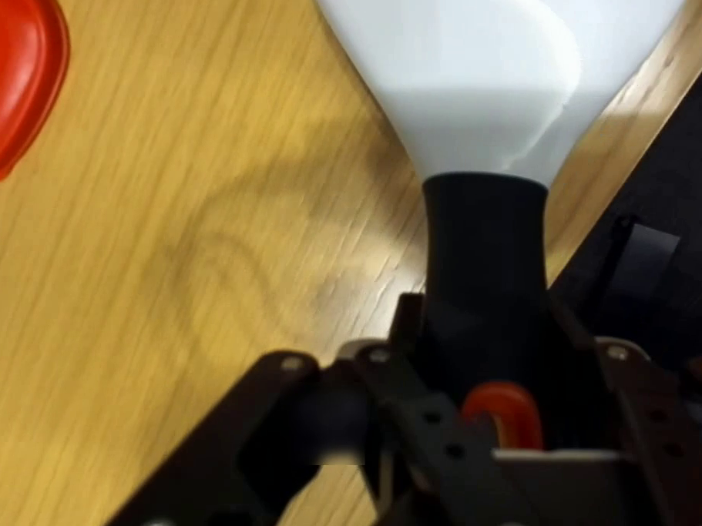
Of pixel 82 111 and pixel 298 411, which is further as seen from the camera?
pixel 82 111

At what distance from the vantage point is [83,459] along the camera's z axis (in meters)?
0.337

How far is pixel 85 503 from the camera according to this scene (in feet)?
1.130

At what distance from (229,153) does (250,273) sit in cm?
5.9

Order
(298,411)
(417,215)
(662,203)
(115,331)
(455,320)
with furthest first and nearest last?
1. (662,203)
2. (115,331)
3. (417,215)
4. (455,320)
5. (298,411)

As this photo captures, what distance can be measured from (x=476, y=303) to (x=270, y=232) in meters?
0.152

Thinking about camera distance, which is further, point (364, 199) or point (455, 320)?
point (364, 199)

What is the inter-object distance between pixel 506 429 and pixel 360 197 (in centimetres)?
15.3

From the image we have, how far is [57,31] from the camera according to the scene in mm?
272

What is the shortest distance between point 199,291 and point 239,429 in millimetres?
201

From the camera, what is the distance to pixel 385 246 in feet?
0.863

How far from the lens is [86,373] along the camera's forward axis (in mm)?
322

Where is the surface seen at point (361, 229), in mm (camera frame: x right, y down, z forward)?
(5, -16, 264)

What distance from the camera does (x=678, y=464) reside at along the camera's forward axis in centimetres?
8.1

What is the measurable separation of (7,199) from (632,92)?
30.9 cm

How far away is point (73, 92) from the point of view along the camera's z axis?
0.930 feet

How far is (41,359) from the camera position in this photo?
1.075 feet

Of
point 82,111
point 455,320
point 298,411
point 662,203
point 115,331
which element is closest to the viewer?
point 298,411

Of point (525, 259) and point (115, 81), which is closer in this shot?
point (525, 259)

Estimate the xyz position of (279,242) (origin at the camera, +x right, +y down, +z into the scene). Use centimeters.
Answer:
(-3.5, -1.0, 27.6)

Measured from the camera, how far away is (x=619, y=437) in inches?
3.80

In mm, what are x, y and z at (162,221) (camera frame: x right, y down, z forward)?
(-95, -21, 288)

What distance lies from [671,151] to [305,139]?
85.0 centimetres
